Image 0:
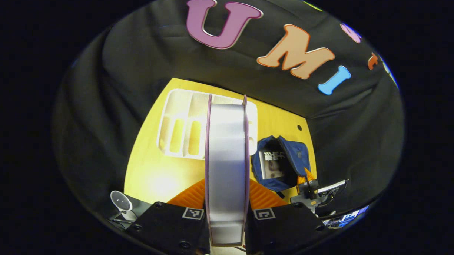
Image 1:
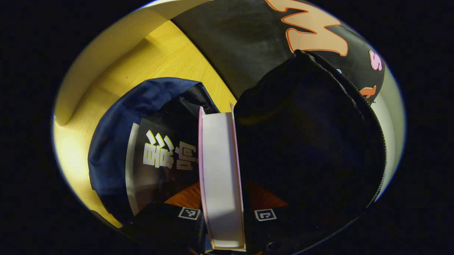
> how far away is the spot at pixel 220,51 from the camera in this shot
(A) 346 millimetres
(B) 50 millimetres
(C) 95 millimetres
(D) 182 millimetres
A
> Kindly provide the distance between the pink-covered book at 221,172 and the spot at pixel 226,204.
31 millimetres
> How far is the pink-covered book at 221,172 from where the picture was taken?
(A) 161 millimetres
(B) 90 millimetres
B
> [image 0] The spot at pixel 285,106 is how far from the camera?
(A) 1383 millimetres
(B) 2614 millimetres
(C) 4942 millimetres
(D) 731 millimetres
D
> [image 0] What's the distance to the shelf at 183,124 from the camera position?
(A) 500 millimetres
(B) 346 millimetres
A
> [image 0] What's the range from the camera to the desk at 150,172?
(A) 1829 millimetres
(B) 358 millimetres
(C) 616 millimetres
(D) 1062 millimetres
B
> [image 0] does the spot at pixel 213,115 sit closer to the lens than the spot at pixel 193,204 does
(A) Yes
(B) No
B
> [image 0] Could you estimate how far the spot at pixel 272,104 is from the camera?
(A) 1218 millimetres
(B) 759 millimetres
B
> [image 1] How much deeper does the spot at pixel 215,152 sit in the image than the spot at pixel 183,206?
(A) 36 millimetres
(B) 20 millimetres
A
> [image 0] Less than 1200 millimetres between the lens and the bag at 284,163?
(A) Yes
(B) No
A
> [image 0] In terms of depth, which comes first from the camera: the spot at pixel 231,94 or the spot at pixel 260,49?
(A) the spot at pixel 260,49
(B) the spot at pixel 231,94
A
